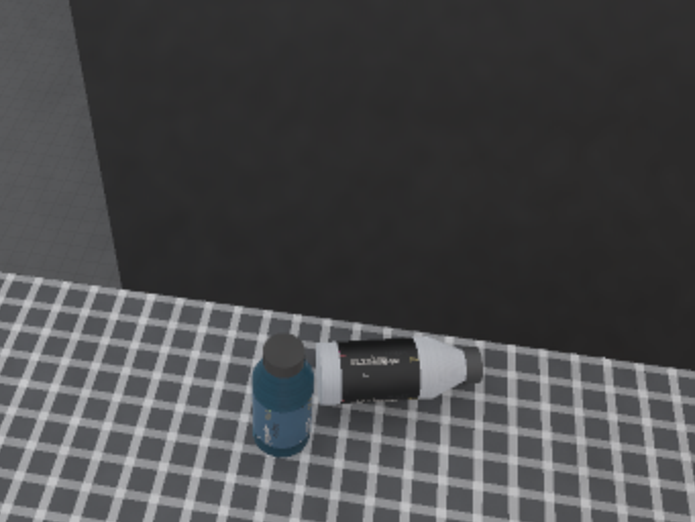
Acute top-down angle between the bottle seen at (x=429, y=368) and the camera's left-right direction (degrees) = 7 degrees
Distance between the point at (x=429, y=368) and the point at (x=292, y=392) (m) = 0.126 metres
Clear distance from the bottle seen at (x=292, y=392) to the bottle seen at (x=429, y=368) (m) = 0.012 metres
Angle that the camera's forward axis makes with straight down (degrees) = 41 degrees
